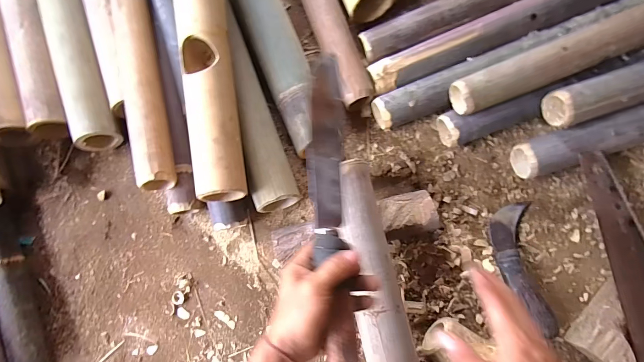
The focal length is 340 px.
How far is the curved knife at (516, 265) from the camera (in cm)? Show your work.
Edges: (515, 203), (547, 338)
True size across the line of sight ≈ 23.0 cm
Size in pixels = √((547 - 515)² + (338 - 203)²) = 139 px
Distance = focal length · true size / size in pixels = 340 · 23.0 / 139 = 56.3 cm
